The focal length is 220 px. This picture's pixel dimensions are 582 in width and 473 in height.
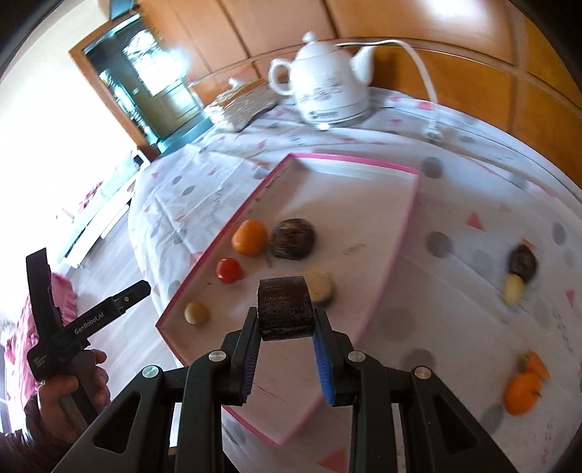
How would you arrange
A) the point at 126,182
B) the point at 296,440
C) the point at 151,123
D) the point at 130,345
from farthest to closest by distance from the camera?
the point at 151,123 → the point at 126,182 → the point at 130,345 → the point at 296,440

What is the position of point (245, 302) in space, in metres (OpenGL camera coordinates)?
(-0.043, -0.051, -0.227)

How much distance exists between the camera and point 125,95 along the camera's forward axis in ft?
7.667

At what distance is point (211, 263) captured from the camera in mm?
258

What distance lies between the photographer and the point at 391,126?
31.5 centimetres

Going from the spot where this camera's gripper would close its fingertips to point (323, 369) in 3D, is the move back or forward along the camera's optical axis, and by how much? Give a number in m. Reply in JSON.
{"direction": "back", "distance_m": 0.051}

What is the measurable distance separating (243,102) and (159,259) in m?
0.442

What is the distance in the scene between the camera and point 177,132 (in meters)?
3.178

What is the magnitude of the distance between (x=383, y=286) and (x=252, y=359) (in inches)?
4.59

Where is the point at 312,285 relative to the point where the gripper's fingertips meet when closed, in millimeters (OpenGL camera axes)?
(20, 11, -55)

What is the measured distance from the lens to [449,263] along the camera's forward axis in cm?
17.5

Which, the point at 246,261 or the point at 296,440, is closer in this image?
the point at 296,440

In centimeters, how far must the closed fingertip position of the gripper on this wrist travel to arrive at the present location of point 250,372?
5.4

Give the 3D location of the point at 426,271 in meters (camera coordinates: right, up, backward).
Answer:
(0.131, -0.017, -0.179)

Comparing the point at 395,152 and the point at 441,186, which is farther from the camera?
the point at 395,152

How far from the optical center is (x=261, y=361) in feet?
0.613

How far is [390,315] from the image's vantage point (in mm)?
172

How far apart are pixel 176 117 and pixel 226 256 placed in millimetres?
4290

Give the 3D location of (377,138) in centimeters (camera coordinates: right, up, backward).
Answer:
(13.5, 17.2, -28.2)

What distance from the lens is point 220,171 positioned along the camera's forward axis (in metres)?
0.417

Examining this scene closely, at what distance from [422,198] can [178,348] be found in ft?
1.049

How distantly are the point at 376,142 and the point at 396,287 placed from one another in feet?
0.724

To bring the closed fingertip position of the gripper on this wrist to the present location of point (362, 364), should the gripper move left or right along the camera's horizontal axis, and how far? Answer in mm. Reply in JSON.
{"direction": "right", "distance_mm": 26}

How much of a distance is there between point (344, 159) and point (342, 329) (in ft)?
0.676

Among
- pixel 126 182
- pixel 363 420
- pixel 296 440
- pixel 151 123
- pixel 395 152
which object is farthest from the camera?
pixel 151 123

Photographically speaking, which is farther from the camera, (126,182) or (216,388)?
(126,182)

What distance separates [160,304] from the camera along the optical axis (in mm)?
310
